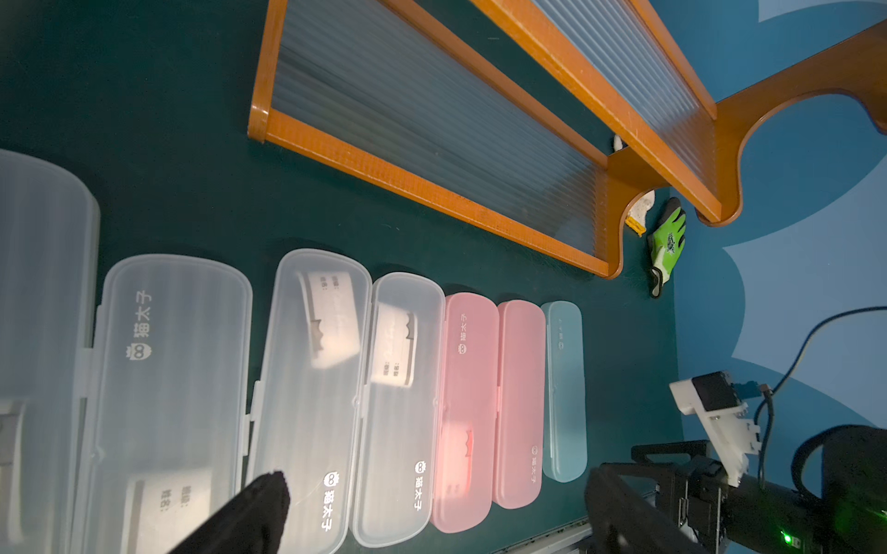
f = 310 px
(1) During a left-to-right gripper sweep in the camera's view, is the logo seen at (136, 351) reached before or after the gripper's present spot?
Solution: before
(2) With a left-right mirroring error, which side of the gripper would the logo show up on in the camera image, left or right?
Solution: right
